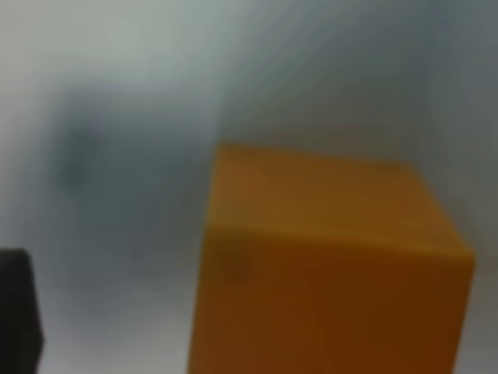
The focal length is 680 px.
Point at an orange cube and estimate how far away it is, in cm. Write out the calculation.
Pixel: (325, 271)
Edges: (202, 257), (470, 290)
Size in the image = √((470 - 202)² + (290 - 257)²) = 270 px
True size ≈ 3.7 cm
Depth = focal length × true size / size in the image = 680 × 3.7 / 270 = 9.3 cm
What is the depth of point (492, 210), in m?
0.13
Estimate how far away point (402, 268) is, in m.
0.09
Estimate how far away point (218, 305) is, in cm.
9.4
